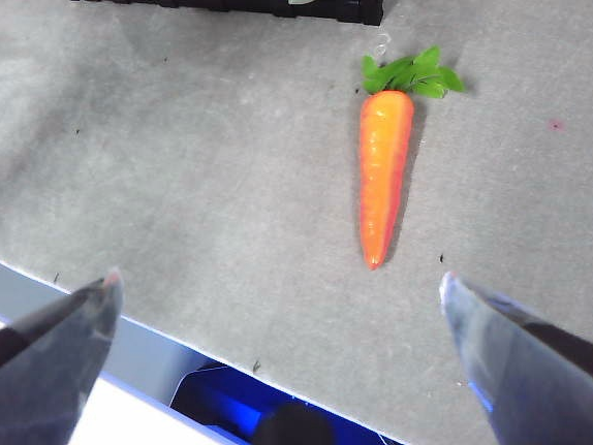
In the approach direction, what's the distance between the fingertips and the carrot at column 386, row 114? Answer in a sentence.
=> The remaining forward travel before the fingers are even with the carrot at column 386, row 114 is 9.6 inches.
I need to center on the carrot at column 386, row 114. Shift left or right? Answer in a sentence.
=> To line up with the carrot at column 386, row 114, the gripper must shift right.
